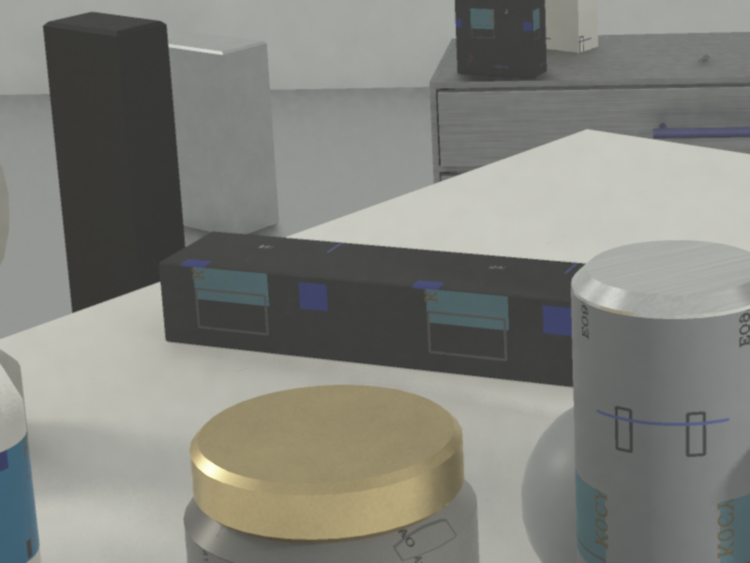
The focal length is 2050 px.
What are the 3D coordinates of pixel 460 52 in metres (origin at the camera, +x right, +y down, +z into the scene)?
(0.095, -0.253, 2.269)

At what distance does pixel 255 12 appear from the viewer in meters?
4.368

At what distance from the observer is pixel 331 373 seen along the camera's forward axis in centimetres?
84.4

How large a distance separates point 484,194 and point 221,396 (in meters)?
0.302

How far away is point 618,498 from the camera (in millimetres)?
524

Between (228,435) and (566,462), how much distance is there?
0.146 meters

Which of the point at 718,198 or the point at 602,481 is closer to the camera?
the point at 602,481

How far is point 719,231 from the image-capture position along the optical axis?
39.53 inches

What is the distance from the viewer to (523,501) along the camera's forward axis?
0.627 metres

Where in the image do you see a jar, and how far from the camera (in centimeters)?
(331, 480), 47.0 centimeters

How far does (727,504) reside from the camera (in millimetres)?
519

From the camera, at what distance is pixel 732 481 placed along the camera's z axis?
518 mm

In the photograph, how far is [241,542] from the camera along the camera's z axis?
479mm

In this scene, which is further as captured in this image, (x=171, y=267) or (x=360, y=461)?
(x=171, y=267)

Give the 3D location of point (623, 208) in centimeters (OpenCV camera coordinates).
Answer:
(12.7, -3.7, 104.9)

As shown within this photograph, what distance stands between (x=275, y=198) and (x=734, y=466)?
9.584 feet

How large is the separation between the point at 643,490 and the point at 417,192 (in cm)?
58.9
